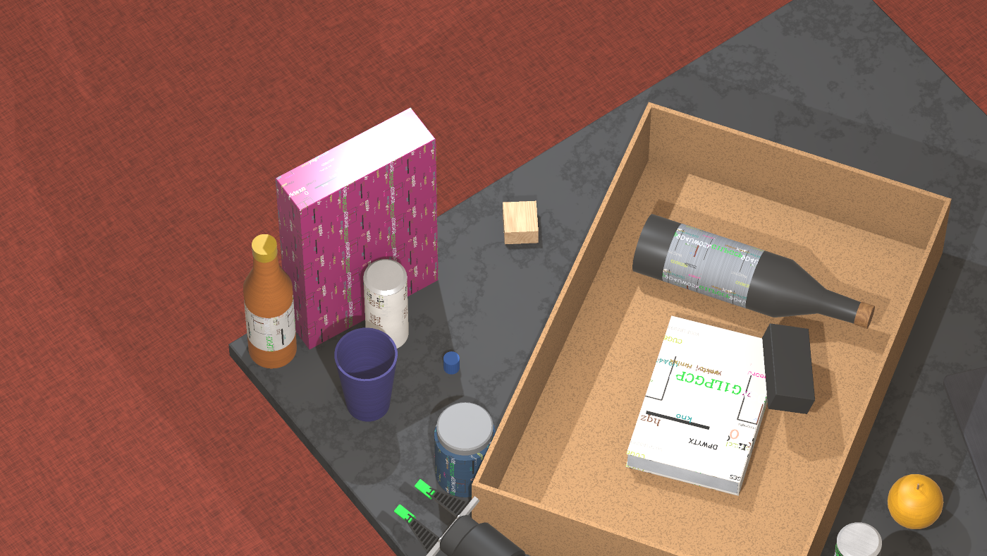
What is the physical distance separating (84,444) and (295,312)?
1.114 metres

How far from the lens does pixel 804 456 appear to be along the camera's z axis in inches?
197.05

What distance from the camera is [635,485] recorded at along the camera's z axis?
16.346ft

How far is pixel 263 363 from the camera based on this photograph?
507.1 cm

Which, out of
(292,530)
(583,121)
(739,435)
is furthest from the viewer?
(583,121)

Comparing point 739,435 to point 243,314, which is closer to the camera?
point 739,435

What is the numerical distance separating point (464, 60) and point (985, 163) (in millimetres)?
1426

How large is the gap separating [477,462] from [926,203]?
66.4 centimetres

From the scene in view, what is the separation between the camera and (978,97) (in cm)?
645.1

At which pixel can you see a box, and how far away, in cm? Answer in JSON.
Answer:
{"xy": [358, 221], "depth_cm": 493.2}

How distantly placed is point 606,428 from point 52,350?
141.6 centimetres

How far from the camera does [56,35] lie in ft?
21.375

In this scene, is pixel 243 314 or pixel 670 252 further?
pixel 243 314

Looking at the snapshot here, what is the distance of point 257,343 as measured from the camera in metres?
5.036

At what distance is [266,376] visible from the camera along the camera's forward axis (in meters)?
5.071

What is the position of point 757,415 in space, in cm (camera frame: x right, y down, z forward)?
(32.2, 16.7, 500.1)

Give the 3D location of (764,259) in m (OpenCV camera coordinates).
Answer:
(0.336, -0.023, 5.074)

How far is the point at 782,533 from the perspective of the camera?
16.224 ft
